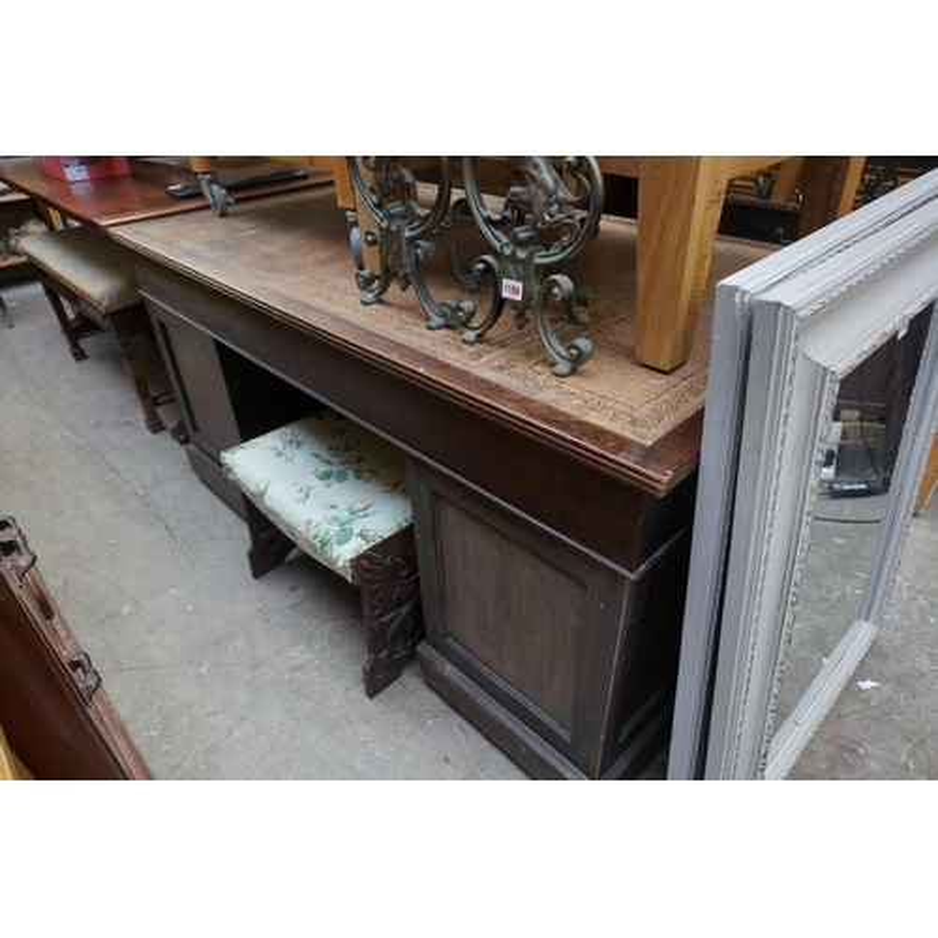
What is the depth value of the dark wood desk top at 438,361? -> About 1.34 m
